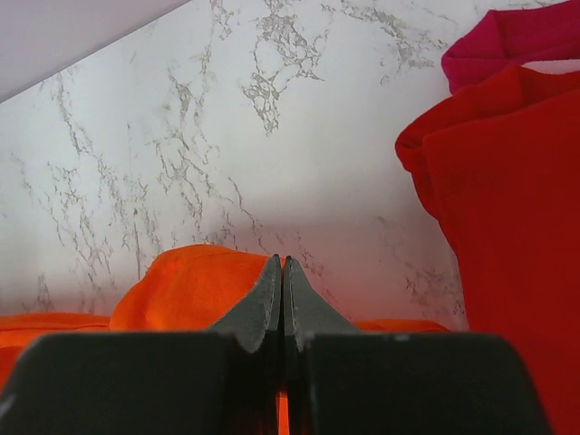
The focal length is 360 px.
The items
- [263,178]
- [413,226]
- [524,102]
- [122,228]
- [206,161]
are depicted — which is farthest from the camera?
[122,228]

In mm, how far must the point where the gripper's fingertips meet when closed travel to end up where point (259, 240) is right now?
119

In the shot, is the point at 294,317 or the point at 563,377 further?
the point at 563,377

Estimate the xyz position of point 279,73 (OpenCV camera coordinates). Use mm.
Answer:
(-7, -108, 265)

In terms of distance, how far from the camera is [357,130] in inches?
9.31

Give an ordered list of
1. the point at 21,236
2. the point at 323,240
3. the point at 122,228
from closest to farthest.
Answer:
the point at 323,240 → the point at 122,228 → the point at 21,236

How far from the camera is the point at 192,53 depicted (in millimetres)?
304

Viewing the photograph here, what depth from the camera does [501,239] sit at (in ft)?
0.477

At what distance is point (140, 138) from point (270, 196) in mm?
150

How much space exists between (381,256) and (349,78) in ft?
0.399

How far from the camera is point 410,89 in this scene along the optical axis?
223 millimetres

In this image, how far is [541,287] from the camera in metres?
0.139

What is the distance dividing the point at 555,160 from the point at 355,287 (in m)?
0.131

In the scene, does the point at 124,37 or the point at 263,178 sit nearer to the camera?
the point at 263,178

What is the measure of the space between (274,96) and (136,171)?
152 millimetres

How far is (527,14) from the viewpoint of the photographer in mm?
189

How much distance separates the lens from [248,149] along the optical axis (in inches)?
10.77

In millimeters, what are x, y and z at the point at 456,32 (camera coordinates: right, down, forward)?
(102, -113, 212)

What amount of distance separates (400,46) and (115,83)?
27.1cm

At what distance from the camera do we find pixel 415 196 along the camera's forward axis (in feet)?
0.715

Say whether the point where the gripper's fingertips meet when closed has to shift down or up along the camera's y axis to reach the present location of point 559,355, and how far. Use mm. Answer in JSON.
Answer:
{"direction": "down", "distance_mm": 32}

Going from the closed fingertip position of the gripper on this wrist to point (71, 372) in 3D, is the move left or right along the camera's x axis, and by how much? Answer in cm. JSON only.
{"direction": "left", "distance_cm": 1.8}

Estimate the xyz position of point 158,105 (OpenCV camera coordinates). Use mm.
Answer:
(-118, -102, 319)

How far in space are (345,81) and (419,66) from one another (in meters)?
0.048

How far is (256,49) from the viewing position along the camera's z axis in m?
0.275

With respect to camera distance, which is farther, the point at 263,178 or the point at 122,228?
the point at 122,228

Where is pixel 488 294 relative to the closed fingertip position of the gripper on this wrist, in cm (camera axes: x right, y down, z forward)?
(8.8, 1.2, 0.2)
